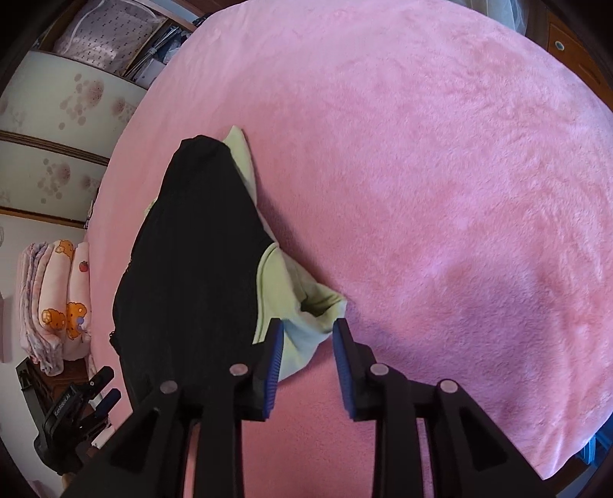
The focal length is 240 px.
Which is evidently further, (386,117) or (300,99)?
(300,99)

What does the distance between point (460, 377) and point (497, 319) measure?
0.043 meters

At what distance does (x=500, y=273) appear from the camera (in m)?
0.105

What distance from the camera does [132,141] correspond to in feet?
2.023

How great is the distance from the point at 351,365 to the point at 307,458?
0.528ft

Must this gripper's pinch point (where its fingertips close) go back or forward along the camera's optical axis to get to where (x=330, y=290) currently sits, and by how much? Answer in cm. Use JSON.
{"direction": "forward", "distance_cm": 2.5}

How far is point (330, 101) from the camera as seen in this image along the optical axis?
17.4 cm

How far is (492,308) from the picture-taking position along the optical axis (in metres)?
0.106

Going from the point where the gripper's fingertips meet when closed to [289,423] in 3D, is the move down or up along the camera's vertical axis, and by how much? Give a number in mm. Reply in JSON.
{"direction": "down", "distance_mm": 105}

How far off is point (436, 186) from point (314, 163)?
3.79 inches

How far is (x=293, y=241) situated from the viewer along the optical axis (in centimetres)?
18.3

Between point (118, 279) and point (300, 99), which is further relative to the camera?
point (118, 279)

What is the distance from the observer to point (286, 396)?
0.176 m

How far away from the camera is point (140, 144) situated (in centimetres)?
52.1

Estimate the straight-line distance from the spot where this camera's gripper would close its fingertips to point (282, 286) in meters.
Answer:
0.035

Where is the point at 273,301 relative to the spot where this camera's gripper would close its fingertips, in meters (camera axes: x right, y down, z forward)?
(-0.024, -0.010, 0.028)

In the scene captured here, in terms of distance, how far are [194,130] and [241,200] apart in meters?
0.223

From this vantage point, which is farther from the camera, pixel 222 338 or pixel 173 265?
pixel 173 265

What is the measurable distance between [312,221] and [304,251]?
0.023 m

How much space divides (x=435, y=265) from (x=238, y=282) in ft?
0.485

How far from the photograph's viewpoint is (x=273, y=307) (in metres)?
0.157

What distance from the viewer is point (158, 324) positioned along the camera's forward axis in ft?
0.815

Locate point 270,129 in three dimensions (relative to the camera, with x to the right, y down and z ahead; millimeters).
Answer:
(-37, -134, 208)

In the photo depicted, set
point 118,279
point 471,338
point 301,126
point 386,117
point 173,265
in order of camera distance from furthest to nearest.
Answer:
point 118,279 > point 173,265 > point 301,126 > point 386,117 > point 471,338

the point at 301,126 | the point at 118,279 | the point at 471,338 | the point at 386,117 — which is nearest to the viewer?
the point at 471,338

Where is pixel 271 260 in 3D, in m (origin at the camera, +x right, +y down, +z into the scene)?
(-0.025, -0.001, 0.163)

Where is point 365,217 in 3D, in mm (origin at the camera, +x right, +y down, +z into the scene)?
(39, -31, 154)
